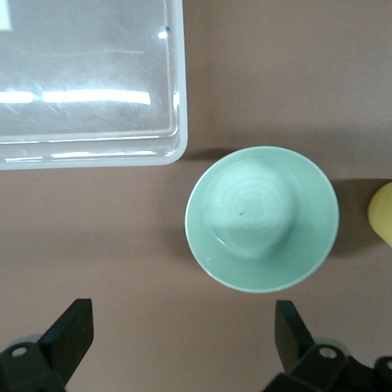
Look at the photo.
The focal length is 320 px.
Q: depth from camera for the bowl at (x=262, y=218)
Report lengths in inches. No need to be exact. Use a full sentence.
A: Along the camera's viewing axis, the bowl at (x=262, y=218) is 11 in out.
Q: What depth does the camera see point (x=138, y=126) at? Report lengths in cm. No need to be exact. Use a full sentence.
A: Looking through the camera, point (x=138, y=126) is about 27 cm away.
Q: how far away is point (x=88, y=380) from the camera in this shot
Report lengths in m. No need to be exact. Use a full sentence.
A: Point (x=88, y=380) appears at a camera distance of 0.33 m.
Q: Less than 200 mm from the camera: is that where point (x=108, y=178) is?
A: No.
